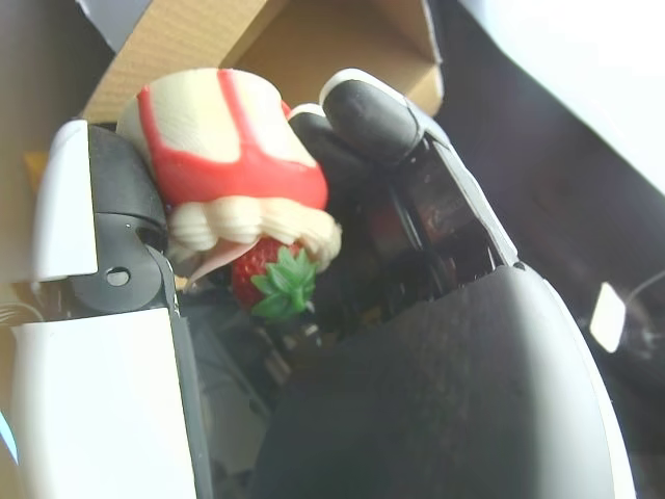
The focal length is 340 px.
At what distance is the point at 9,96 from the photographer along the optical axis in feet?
0.817

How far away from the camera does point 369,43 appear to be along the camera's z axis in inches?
12.52

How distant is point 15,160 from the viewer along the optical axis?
0.950 ft

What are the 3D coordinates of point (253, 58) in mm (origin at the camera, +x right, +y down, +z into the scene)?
(-108, -217, 358)

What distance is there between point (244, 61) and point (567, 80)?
368mm

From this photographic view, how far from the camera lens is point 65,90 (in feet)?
0.895

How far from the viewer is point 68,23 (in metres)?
0.238

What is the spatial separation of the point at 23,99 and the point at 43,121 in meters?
0.025

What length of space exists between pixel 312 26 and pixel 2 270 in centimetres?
42.8

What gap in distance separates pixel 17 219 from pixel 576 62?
0.611 meters

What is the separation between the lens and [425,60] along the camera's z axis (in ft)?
0.996

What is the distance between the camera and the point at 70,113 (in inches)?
11.42

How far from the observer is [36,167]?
29.4cm

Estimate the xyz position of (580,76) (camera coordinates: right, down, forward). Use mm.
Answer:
(254, -214, 381)

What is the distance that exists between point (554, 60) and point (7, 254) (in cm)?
64.5

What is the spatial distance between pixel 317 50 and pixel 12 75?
0.801 ft

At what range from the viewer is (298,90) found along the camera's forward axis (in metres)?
0.341

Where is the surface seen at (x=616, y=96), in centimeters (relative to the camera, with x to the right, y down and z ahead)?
(28.4, -18.4, 36.6)
